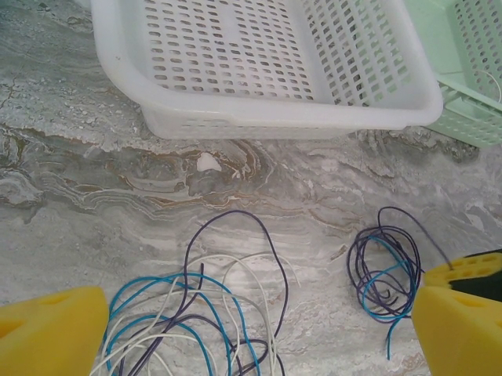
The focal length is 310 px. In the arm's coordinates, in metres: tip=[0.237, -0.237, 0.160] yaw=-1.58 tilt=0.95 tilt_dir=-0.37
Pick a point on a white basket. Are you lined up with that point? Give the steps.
White basket: pixel (275, 110)
Spot straight below the gripper: (169, 314)
Offset right in the image ~ 0.028 m
Offset up in the image ~ 0.107 m
Image right, in the arm's axes = (cos(yaw), sin(yaw)) = (cos(-1.58), sin(-1.58)) = (-0.009, -1.000)
Image up, in the arm's axes = (-sin(yaw), cos(yaw)) = (1.000, -0.009)
Move = offset right * image right + offset up * image up = 0.028 * (-0.009, -1.000) + 0.107 * (1.000, -0.009) = (0.107, -0.029) m
Target = tip + move = (0.237, -0.237) + (0.107, -0.029) = (0.344, -0.266) m
Distance to move = sqrt(0.107**2 + (-0.029)**2) = 0.111 m
Lined up (within 0.02 m)? 0.111 >= 0.02, so no
